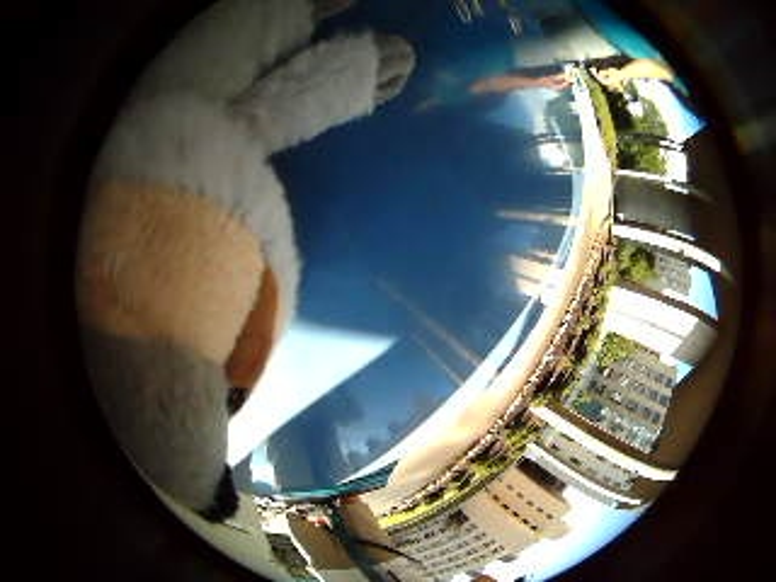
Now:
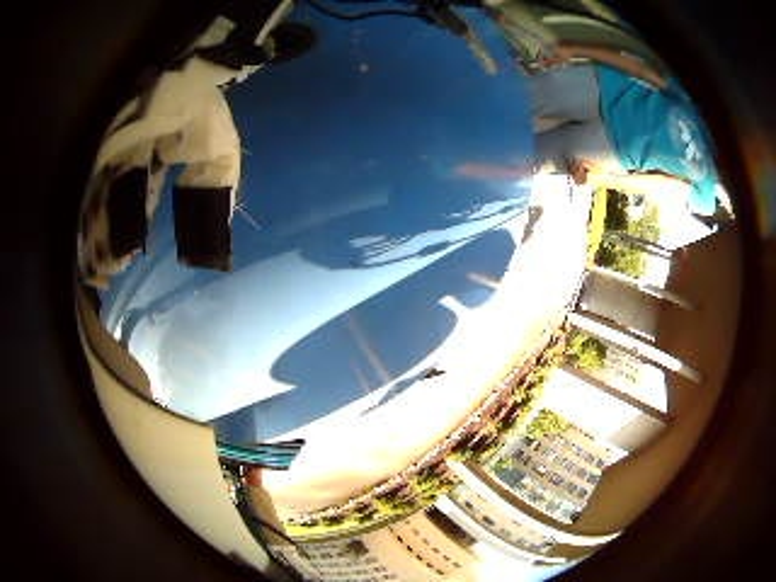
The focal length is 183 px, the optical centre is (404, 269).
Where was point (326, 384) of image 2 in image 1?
[432, 336]
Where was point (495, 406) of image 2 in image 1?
[565, 339]
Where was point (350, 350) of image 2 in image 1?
[470, 210]
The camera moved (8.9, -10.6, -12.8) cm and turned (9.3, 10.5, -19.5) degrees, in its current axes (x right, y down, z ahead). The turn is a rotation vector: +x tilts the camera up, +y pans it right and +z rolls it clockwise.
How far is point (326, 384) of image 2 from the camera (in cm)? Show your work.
Same point in image 1: (432, 336)
Lens distortion: too large to triangulate
Depth by eye ≈ 20.8 cm
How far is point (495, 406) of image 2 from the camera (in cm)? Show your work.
Same point in image 1: (565, 339)
Lens distortion: too large to triangulate
Depth by eye ≈ 334.6 cm
